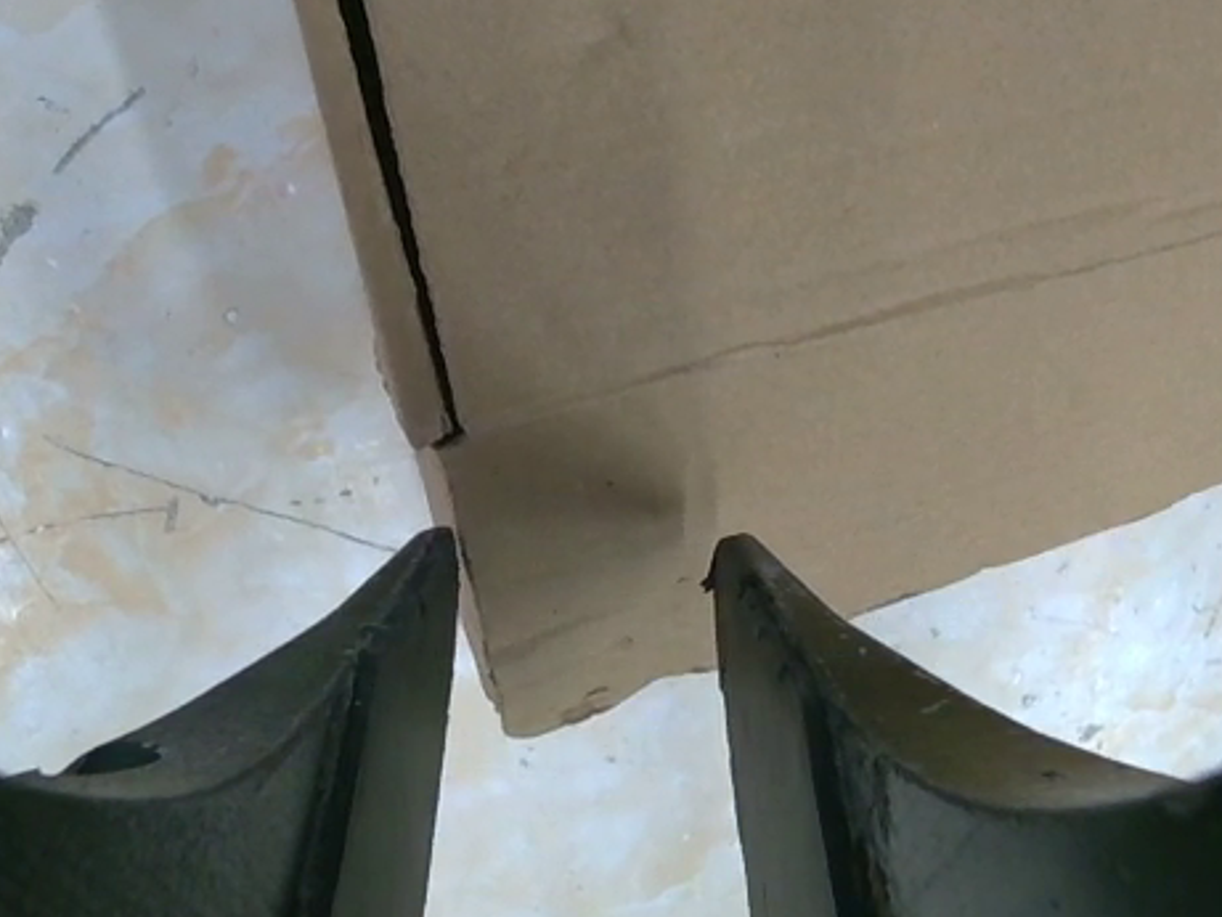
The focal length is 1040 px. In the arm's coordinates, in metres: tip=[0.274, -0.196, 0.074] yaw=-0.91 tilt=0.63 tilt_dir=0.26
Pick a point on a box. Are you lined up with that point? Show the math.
Box: pixel (905, 189)
Spot straight below the gripper: (588, 549)
Offset right in the picture ≈ 0.046 m
Offset up in the picture ≈ 0.051 m
Picture right, in the arm's axes = (cos(yaw), sin(yaw)) = (cos(-0.91), sin(-0.91)) = (0.614, -0.790)
Picture up, in the arm's axes = (-sin(yaw), cos(yaw)) = (0.790, 0.614)
Move = offset right × picture right + offset up × picture up = 0.046 × (0.614, -0.790) + 0.051 × (0.790, 0.614) = (0.069, -0.005) m
New position = tip + move = (0.274, -0.196) + (0.069, -0.005) = (0.343, -0.201) m
Distance to move = √(0.069² + (-0.005)²) = 0.069 m
Lined up (within 0.02 m)? 0.069 ≥ 0.02, so no
